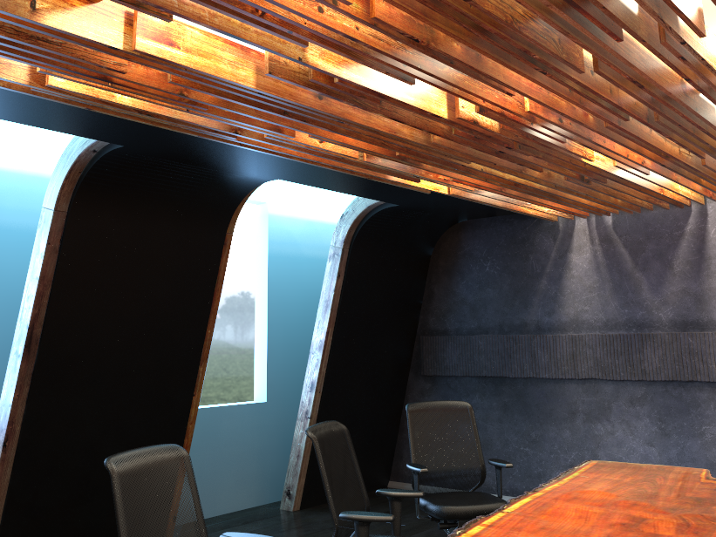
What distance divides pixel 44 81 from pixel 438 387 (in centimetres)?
653

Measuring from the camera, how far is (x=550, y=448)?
833cm

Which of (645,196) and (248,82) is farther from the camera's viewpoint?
(645,196)

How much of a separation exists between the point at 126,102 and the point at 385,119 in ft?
4.95

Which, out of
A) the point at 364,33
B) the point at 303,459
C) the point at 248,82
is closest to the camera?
the point at 364,33

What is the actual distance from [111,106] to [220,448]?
16.5 ft

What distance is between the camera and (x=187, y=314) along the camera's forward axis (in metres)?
6.62

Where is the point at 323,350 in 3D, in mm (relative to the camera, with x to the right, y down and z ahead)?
(-358, 841, 8168)

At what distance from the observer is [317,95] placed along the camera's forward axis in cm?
403

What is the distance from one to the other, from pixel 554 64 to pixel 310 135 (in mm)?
1674

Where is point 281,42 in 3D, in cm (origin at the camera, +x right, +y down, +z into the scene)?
(-33, -98, 321)

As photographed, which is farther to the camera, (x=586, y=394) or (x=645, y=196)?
(x=586, y=394)

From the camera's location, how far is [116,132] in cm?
486

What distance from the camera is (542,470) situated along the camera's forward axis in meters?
8.38

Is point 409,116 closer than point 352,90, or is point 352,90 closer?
point 352,90

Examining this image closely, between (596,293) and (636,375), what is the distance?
87 cm

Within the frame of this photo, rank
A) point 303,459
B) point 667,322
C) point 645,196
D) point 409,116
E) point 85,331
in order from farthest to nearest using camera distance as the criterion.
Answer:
point 303,459 > point 667,322 > point 645,196 > point 85,331 > point 409,116

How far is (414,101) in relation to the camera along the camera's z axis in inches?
158

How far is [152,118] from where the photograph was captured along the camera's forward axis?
4.11 metres

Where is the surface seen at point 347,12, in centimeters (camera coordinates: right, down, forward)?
(-4, -96, 279)

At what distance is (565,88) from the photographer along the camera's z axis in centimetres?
387

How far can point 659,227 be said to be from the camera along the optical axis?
303 inches

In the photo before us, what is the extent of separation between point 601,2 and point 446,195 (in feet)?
14.9
